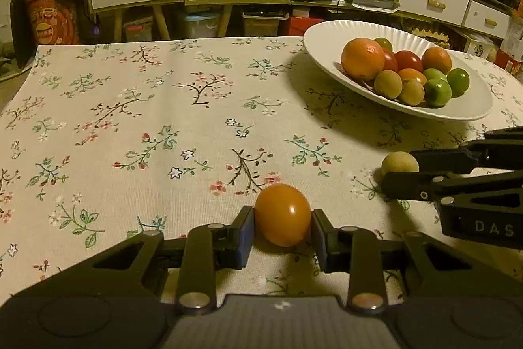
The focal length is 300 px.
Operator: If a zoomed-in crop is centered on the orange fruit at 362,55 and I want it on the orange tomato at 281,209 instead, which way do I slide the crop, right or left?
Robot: left
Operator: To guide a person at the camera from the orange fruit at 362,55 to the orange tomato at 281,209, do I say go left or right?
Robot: left
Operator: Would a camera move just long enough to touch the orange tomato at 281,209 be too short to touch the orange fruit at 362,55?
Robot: yes
